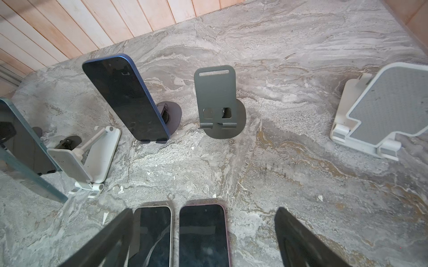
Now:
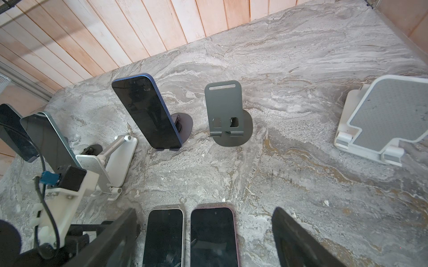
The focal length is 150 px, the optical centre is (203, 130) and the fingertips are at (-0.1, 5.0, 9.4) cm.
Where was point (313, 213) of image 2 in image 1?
[307, 209]
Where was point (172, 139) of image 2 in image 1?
[158, 130]
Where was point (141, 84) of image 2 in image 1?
[118, 67]
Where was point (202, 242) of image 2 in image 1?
[191, 240]
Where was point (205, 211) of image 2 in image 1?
[195, 208]
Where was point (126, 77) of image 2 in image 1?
[99, 59]
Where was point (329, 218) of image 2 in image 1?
[322, 213]
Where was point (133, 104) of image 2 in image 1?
[110, 91]
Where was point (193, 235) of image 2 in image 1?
[182, 233]
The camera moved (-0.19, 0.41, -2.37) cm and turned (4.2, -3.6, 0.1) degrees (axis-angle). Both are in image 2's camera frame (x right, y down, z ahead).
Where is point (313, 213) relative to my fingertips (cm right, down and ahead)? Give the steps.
Match in image 1: (307, 209)
Lens distortion: small
Without the rotation = (307, 209) rotated by (-4.2, 3.6, -0.1) degrees = (327, 228)
Shift in y = 228 − 213 = 15 px
Pixels from centre = 228 − 130 = 98 px
Depth = (focal length × move down − pixels from centre × move ahead) / shift = (150 × 0.41 − 98 × (-2.37)) / 15 = (61.5 − (-232.26)) / 15 = 293.76 / 15 = 19.6 cm
Right of the camera ≈ 14.5 cm
Down from the camera ≈ 10.2 cm
Offset = (right, down, depth) − fingertips = (14.5, 10.2, 19.6) − (-0.1, 5.0, 9.4) = (14.6, 5.2, 10.2) cm
If I closed now, would that point be between the fingertips? no
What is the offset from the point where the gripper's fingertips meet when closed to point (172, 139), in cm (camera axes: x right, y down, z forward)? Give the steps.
Match in image 1: (158, 130)
Lens distortion: small
Without the rotation = (158, 130) rotated by (-4.2, 3.6, -0.1) degrees = (168, 141)
Shift in x = 168 − 172 = -4 px, too small to triangulate
Estimated depth ≈ 28.6 cm
Right of the camera ≈ -5.9 cm
Down from the camera ≈ 1.5 cm
Offset = (right, down, depth) − fingertips = (-5.9, 1.5, 28.6) − (-0.1, 5.0, 9.4) = (-5.8, -3.5, 19.2) cm
If I closed now, would that point be between the fingertips? no
